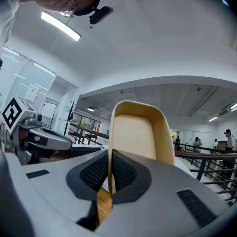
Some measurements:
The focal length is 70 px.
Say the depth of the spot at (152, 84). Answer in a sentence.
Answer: It's roughly 1.23 m from the lens.
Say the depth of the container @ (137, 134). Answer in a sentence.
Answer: It's roughly 0.16 m from the lens.
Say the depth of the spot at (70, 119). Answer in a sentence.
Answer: It's roughly 1.89 m from the lens.
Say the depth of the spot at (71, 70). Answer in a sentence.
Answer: It's roughly 1.84 m from the lens.
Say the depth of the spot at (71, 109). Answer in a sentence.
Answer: It's roughly 1.95 m from the lens.
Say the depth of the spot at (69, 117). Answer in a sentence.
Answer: It's roughly 1.88 m from the lens.
